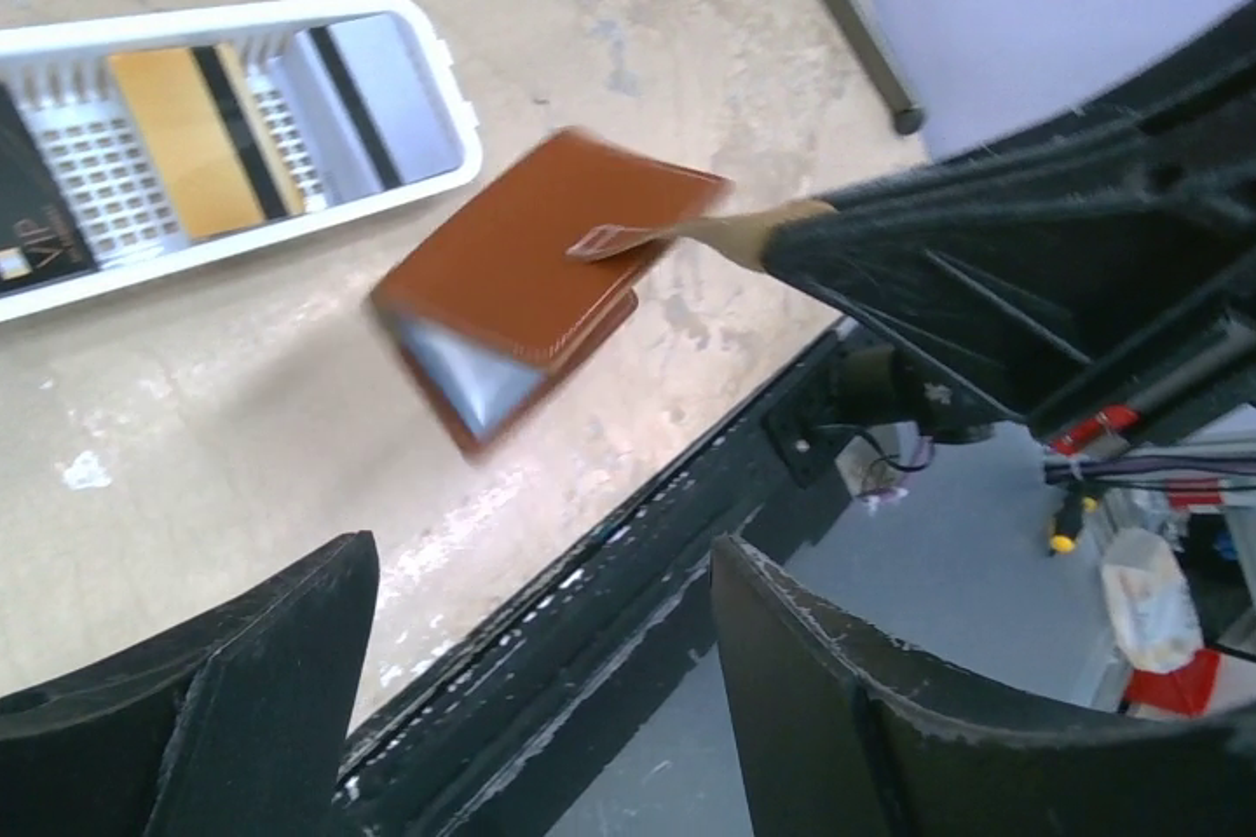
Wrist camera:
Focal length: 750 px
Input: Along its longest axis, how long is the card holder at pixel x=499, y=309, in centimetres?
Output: around 11.4 cm
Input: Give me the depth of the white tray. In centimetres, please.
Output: around 31.3 cm
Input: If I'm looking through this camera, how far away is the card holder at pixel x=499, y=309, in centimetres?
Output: around 21.8 cm
